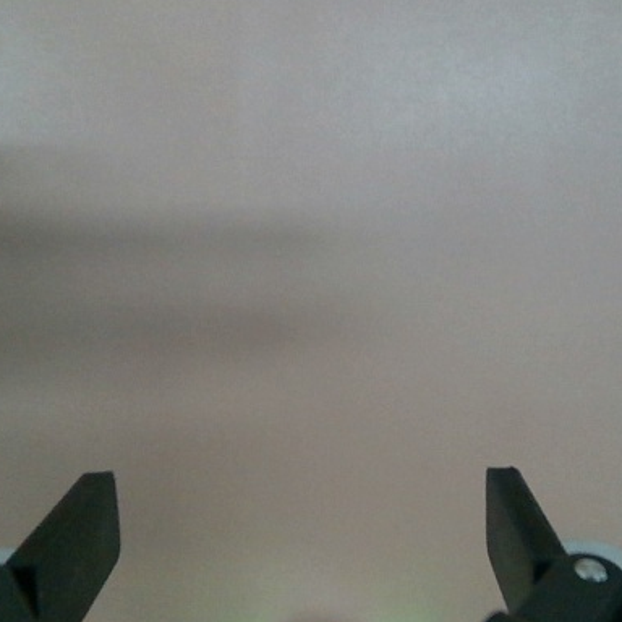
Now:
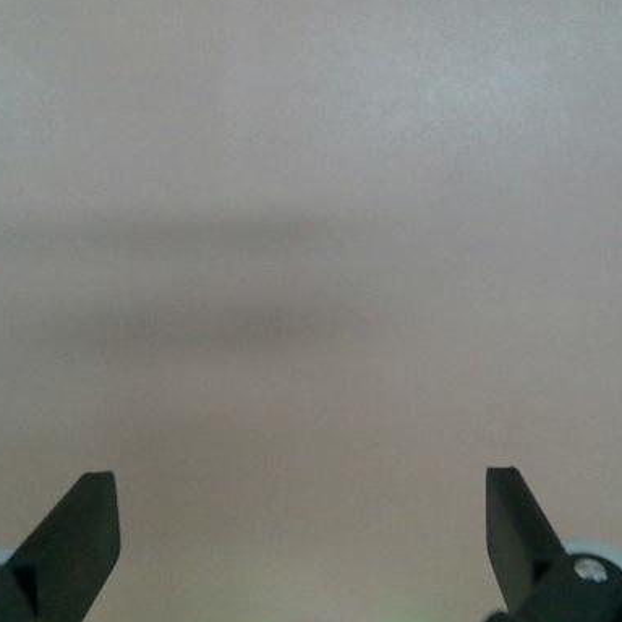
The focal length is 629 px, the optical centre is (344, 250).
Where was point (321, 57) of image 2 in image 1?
[335, 52]
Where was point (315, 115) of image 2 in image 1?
[327, 109]
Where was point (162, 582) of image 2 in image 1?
[166, 565]
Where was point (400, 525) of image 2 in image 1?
[402, 514]
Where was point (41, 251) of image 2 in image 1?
[56, 237]
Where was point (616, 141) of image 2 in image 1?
[621, 140]
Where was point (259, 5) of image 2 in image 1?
[276, 0]
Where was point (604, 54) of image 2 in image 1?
[612, 55]
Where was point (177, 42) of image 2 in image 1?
[194, 35]
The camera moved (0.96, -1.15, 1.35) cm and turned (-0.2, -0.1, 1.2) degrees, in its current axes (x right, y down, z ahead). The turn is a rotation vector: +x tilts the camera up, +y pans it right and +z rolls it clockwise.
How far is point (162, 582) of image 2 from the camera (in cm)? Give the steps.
Match in image 1: (166, 565)
Lens distortion: small
Without the rotation = (166, 565) rotated by (0.2, 0.1, -1.2) degrees = (174, 566)
Parallax in y = 566 − 582 = -16 px
Pixels from centre = 566 − 250 = 316 px
Depth = (focal length × move down − pixels from centre × move ahead) / parallax = (629 × (-1.15) − 316 × 1.35) / (-16) = (-723.35 − 426.6) / (-16) = -1149.95 / (-16) = 71.9 cm
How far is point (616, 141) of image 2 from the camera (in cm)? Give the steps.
Match in image 1: (621, 140)
Lens distortion: small
Without the rotation = (621, 140) rotated by (0.2, 0.1, -1.2) degrees = (620, 132)
Parallax in y = 132 − 141 = -9 px, too small to triangulate
Depth by eye ≈ 60.6 cm
